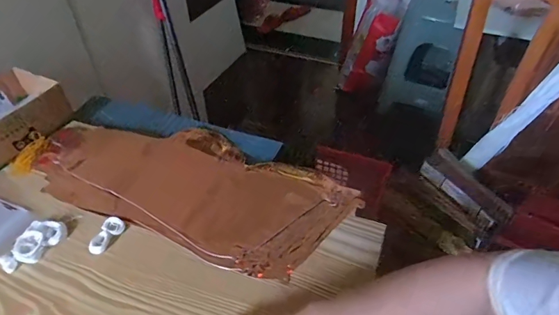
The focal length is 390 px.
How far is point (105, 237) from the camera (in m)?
0.493
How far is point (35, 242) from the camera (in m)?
0.486
